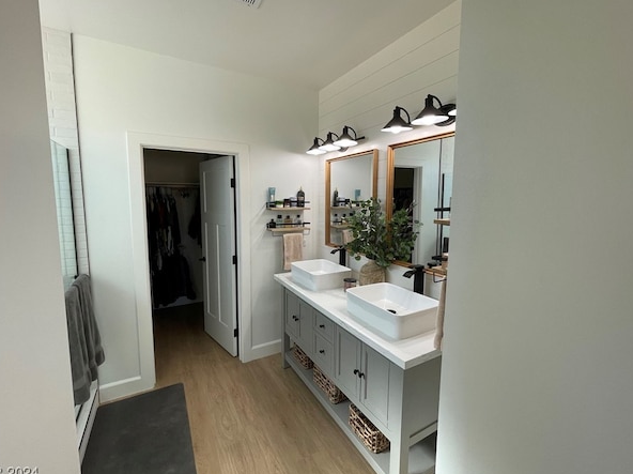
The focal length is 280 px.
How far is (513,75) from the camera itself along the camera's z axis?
0.54 m

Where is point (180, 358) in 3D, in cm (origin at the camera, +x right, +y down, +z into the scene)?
(-137, 122, 287)

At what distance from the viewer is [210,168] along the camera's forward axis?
119 inches

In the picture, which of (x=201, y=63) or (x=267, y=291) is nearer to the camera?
(x=201, y=63)

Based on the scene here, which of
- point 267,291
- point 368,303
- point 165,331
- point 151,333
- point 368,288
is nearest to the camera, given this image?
point 368,303

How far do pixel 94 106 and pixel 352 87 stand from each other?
2004 millimetres

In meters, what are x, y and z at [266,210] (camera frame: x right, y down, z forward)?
(-0.49, -0.27, 2.79)

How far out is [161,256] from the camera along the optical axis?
12.9 ft

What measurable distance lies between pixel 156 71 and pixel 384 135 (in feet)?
6.07

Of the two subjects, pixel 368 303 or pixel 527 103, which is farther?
pixel 368 303

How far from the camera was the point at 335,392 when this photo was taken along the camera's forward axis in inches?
87.2

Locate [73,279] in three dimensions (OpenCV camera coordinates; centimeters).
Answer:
(-171, 30, 198)

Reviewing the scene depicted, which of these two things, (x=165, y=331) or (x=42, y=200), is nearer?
(x=42, y=200)

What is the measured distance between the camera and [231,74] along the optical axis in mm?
2458

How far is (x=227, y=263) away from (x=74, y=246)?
1215 millimetres

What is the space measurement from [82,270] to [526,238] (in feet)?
8.73

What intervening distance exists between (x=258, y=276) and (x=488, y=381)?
2.41 metres

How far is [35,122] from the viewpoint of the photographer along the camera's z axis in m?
0.62

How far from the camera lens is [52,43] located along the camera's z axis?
1838 mm

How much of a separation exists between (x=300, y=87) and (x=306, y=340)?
7.83ft

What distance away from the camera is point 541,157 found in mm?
505

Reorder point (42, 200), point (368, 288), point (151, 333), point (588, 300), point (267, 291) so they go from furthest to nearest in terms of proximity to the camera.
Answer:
point (267, 291), point (151, 333), point (368, 288), point (42, 200), point (588, 300)

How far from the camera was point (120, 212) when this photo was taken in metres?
2.17
